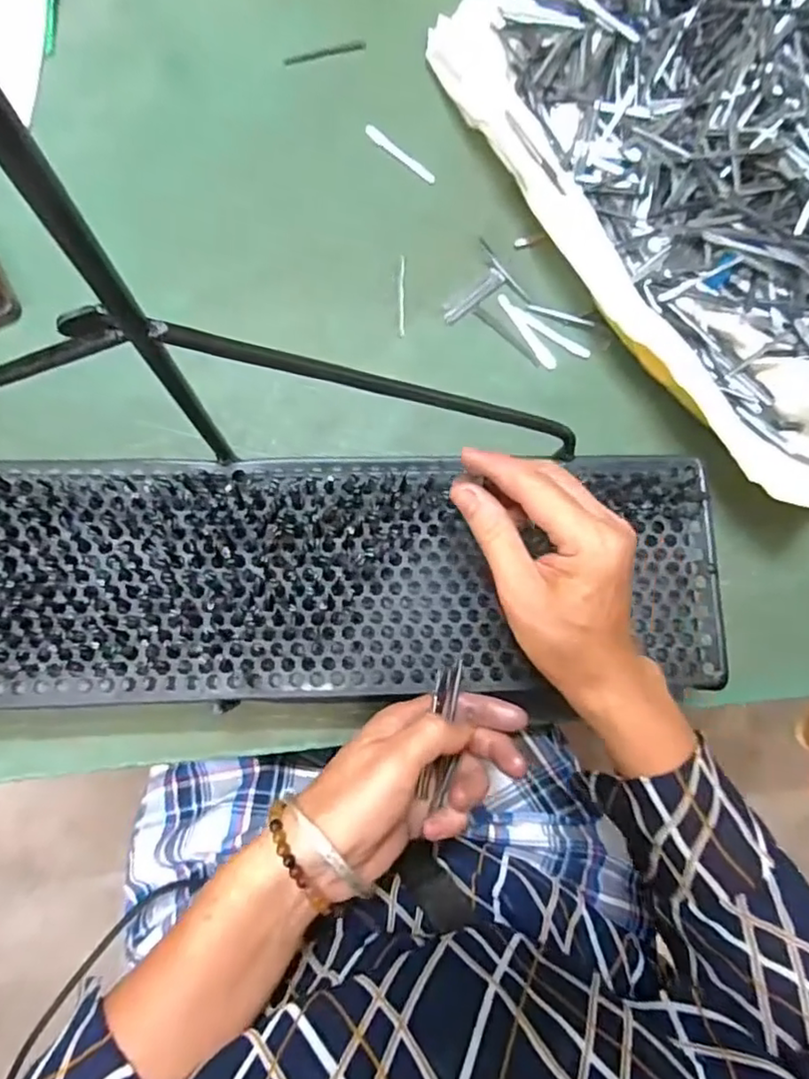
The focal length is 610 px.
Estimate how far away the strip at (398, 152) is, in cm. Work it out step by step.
Edges: (364, 127), (434, 183)
Actual size ≈ 7.1 cm
Size in pixels = √((434 - 364)² + (183 - 127)²) = 90 px
Depth = focal length × actual size / size in pixels = 610 × 7.1 / 90 = 48.1 cm
